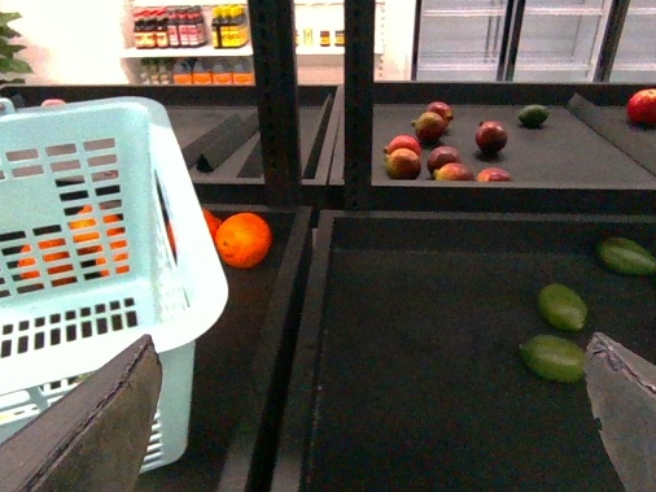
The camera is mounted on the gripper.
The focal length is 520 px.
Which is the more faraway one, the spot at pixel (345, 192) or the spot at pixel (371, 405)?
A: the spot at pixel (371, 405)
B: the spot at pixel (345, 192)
B: the spot at pixel (345, 192)

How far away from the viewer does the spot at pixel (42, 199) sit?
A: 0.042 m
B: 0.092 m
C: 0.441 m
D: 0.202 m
C: 0.441 m

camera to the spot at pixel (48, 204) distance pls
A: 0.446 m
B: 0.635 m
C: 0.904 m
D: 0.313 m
A: 0.446 m

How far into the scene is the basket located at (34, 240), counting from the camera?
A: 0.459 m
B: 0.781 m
A: 0.459 m

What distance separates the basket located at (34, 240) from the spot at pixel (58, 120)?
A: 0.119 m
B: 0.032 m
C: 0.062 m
A: 0.119 m

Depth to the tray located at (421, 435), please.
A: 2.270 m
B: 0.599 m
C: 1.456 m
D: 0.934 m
B: 0.599 m

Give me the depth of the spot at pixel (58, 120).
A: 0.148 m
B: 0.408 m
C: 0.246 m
B: 0.408 m

